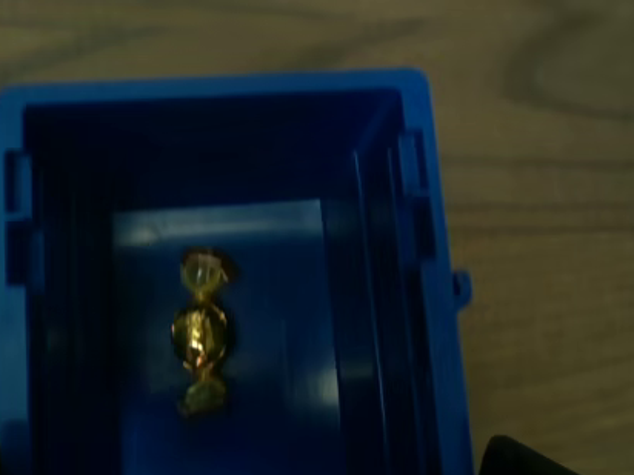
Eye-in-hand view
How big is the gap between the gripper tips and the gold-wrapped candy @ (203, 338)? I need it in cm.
about 7.6 cm
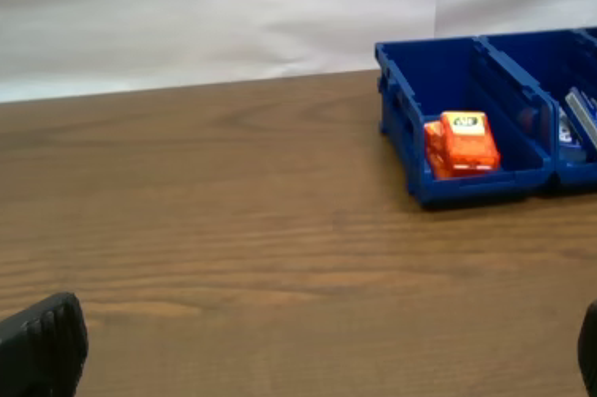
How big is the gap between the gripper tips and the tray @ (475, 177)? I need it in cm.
about 29.9 cm
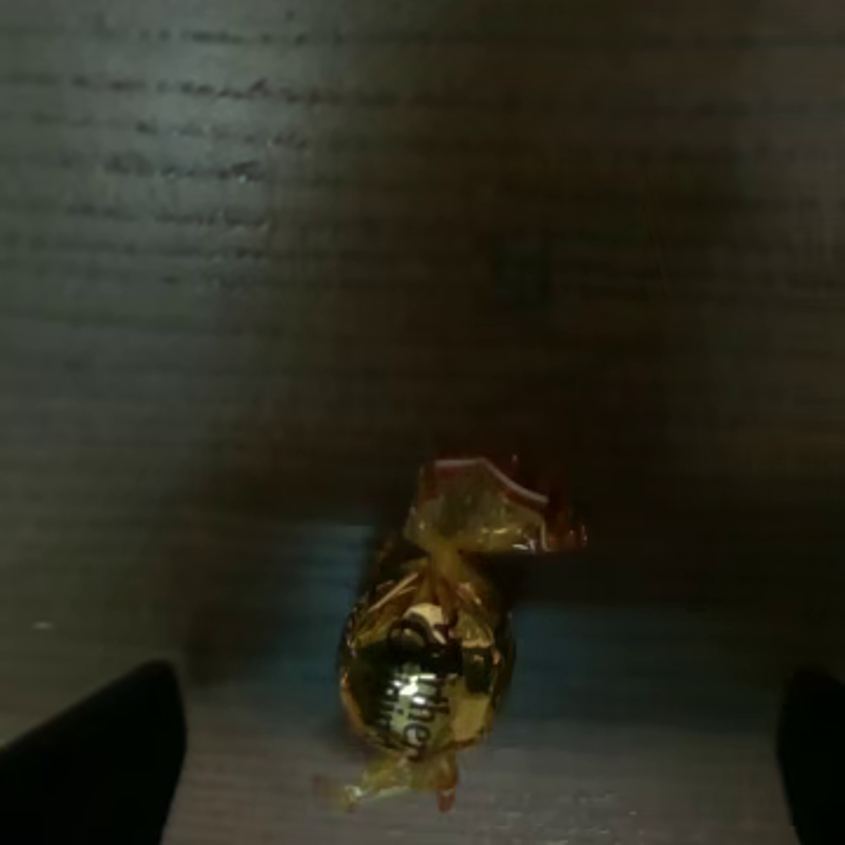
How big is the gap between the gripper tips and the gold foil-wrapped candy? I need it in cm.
about 1.7 cm
